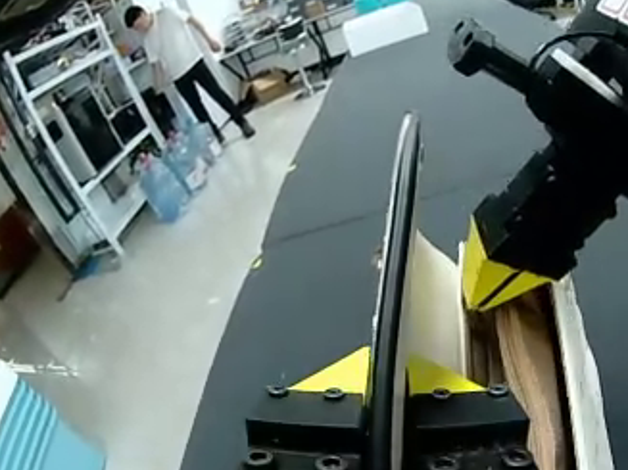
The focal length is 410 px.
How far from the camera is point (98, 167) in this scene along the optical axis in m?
3.187

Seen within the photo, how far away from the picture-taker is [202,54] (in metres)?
4.143

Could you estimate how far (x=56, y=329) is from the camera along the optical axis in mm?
2714

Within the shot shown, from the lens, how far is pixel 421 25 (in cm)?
135.2

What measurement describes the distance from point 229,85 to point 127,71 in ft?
6.185

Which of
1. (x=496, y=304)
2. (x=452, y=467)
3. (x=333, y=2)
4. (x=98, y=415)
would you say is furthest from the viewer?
(x=333, y=2)

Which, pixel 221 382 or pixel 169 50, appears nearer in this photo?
pixel 221 382

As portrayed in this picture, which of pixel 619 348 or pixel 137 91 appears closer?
pixel 619 348

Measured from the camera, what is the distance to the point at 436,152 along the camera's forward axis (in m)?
0.589

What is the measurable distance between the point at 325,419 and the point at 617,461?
241 mm

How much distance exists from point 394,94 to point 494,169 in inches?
17.96

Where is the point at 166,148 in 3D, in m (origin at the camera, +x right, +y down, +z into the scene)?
(-1.351, -0.745, 3.440)

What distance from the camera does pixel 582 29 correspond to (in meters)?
0.106

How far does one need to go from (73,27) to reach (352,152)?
3.797 meters

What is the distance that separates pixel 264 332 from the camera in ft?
1.469

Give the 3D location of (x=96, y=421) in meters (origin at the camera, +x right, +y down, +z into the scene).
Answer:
(-1.126, 0.930, 1.681)

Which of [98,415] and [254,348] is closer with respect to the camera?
[254,348]

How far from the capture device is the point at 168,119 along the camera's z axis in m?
4.221

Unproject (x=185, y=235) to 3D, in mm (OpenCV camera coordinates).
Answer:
(-972, 9, 2958)

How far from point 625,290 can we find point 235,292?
1934 mm

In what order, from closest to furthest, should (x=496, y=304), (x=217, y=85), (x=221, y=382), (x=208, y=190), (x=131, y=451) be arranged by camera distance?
(x=496, y=304) → (x=221, y=382) → (x=131, y=451) → (x=208, y=190) → (x=217, y=85)

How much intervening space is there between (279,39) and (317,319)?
16.500 feet

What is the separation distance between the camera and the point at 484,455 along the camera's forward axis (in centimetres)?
7.0
